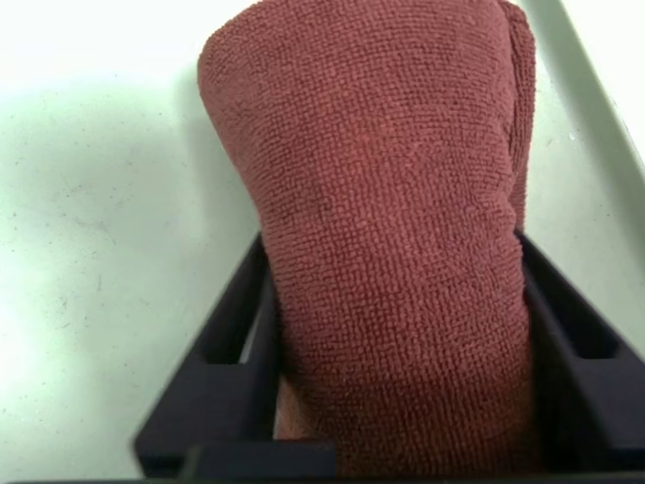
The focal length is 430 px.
Am I right that the rolled brown towel at pixel x=384, y=168 is closer to the camera than pixel x=103, y=31, or not?
A. Yes
B. No
A
pixel x=284, y=282 further from lens than pixel x=96, y=165
A. Yes
B. No
B
Estimate the camera's range to pixel x=363, y=287.
A. 52 mm
B. 91 mm
B
From this vantage point, how far off is pixel x=438, y=426?
A. 55 mm
B. 34 mm
C. 88 mm
D. 21 mm
C
What distance is pixel x=1, y=143 from the camera at?
A. 146 mm
B. 259 mm
C. 460 mm
D. 818 mm
A
